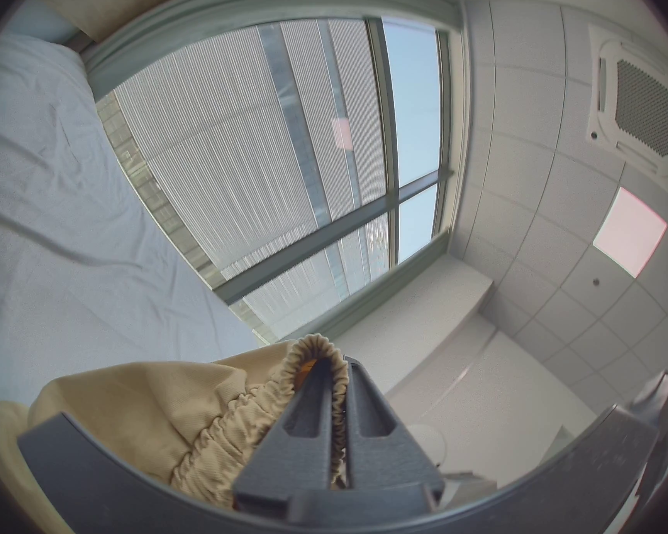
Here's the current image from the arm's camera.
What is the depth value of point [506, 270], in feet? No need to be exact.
6 feet
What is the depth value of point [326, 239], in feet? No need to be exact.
5 feet
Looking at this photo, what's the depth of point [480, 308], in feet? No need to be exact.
8 feet
